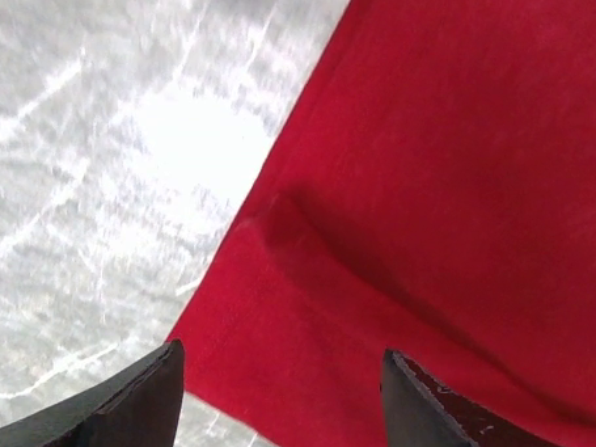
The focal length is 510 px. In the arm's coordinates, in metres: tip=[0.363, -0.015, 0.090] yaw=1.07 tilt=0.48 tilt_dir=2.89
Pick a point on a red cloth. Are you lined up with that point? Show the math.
Red cloth: pixel (485, 198)
Spot straight below the gripper: (311, 271)
Gap right in the image ≈ 0.065 m
Gap up in the image ≈ 0.032 m
Image right, in the arm's axes = (cos(yaw), sin(yaw)) = (cos(1.07), sin(1.07)) = (0.480, 0.877)
Image up, in the arm's axes = (-sin(yaw), cos(yaw)) = (-0.877, 0.480)
Move = gap right * image right + gap up * image up = 0.065 * (0.480, 0.877) + 0.032 * (-0.877, 0.480) = (0.003, 0.072) m
Target = tip + move = (0.363, -0.015) + (0.003, 0.072) = (0.366, 0.057) m
Length of the move = sqrt(0.003^2 + 0.072^2) = 0.072 m
Lined up (within 0.02 m)? 0.072 >= 0.02, so no
